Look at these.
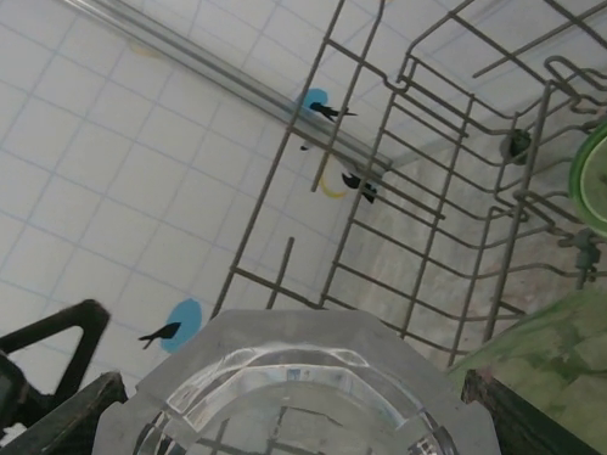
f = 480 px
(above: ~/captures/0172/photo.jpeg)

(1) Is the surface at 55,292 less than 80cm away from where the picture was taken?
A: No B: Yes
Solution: B: Yes
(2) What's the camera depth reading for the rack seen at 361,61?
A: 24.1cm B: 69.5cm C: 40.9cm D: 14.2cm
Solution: C: 40.9cm
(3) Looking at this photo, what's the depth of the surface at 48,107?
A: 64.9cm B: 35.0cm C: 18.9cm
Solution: A: 64.9cm
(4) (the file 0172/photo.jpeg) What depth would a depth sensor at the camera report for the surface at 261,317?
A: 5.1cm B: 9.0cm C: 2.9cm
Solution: B: 9.0cm
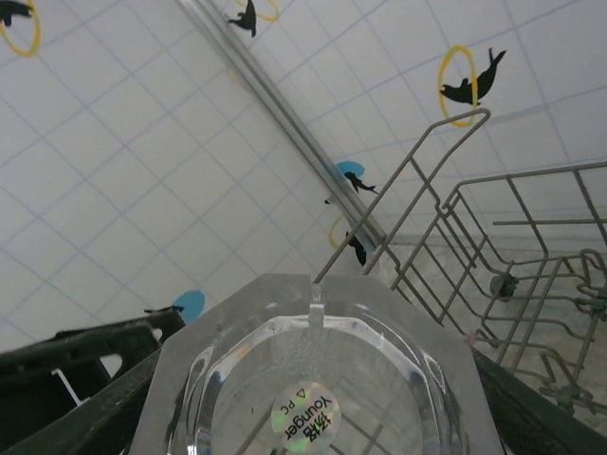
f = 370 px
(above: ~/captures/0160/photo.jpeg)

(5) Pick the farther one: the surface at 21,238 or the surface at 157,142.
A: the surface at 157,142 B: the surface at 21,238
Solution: A: the surface at 157,142
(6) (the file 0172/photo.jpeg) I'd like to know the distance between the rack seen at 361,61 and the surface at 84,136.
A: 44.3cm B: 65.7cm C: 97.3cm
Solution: A: 44.3cm
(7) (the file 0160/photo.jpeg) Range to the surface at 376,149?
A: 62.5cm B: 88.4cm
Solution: A: 62.5cm
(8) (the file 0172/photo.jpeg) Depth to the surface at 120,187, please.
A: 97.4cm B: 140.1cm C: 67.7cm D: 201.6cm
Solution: C: 67.7cm
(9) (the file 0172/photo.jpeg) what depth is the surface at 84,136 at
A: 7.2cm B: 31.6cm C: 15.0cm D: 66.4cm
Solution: D: 66.4cm
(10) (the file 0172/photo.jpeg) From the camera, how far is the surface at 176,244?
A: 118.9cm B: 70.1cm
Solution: B: 70.1cm
